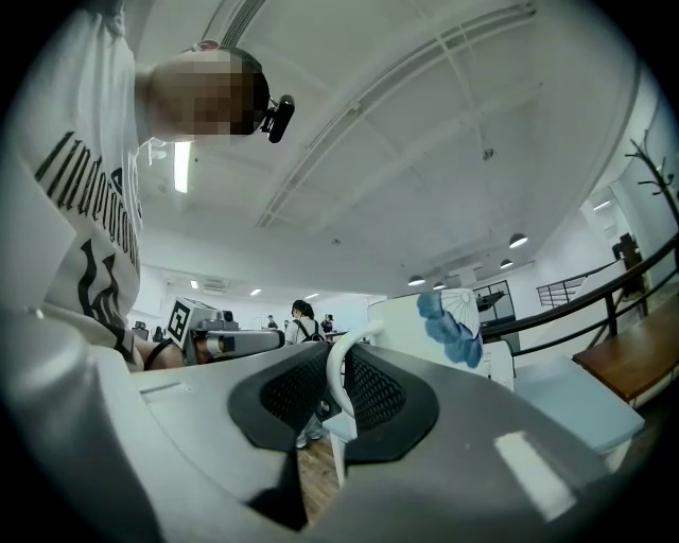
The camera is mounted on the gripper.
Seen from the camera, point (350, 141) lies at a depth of 2.07 m.
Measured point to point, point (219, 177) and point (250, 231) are 1.34 m apart.
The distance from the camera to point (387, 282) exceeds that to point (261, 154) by 3.89 m.
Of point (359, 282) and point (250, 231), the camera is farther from point (359, 282).
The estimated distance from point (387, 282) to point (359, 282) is 1.46 m.
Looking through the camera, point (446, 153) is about 2.19 m away.
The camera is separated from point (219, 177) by 2.17 m.
